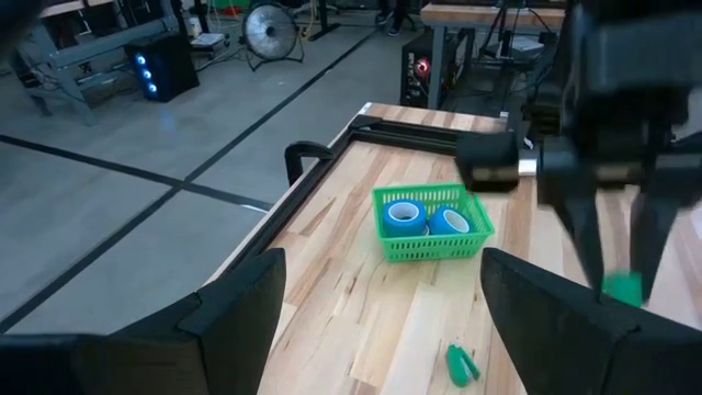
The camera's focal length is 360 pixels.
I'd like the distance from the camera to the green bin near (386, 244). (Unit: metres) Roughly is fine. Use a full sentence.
From the lens, the green bin near (386, 244) is about 0.46 m away.
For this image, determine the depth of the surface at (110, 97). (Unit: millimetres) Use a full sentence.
From the lens, the surface at (110, 97) is about 3402 mm away.
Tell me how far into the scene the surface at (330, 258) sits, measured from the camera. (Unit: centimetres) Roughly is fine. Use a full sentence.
Measured from the camera, the surface at (330, 258) is 51 cm away.
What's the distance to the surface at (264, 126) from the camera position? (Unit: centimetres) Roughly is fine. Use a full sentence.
Relative to the camera, the surface at (264, 126) sits at a depth of 274 cm.
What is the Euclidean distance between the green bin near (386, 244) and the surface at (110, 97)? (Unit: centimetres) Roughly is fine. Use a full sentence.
Measured point to point, the green bin near (386, 244) and the surface at (110, 97) are 393 cm apart.
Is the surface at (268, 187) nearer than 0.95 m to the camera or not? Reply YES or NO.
NO
